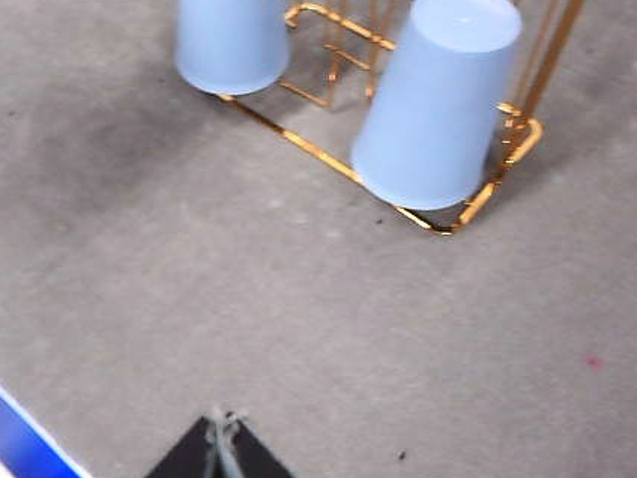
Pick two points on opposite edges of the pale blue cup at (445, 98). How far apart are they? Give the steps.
Physical size ≈ 6.5 cm
Edges: (381, 80), (496, 112)
Size in the image = √((496 − 381)² + (112 − 80)²) = 119 px
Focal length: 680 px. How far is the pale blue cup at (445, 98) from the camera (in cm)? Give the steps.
Distance = focal length × physical size / size in the image = 680 × 6.5 / 119 = 37.1 cm
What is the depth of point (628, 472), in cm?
37.8
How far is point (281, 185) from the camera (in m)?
0.486
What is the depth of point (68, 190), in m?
0.491
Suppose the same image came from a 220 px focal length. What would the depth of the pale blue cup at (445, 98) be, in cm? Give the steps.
Distance = focal length × physical size / size in the image = 220 × 6.5 / 119 = 12.0 cm
